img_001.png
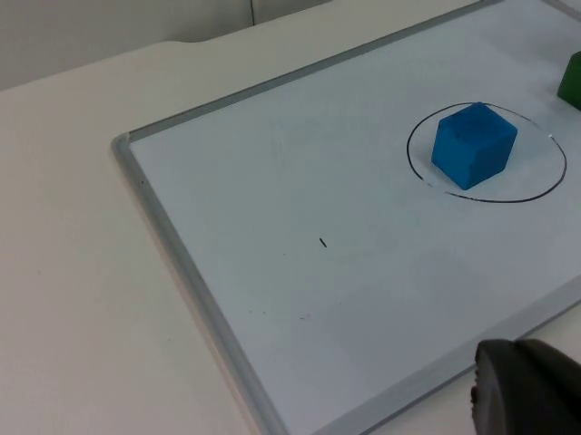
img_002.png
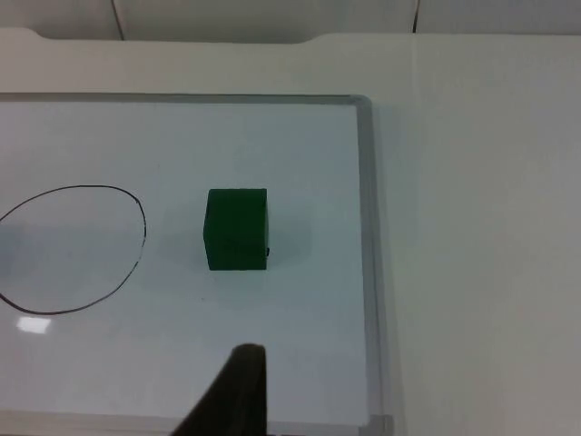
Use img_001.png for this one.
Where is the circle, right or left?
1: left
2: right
2
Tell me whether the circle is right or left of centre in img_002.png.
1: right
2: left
2
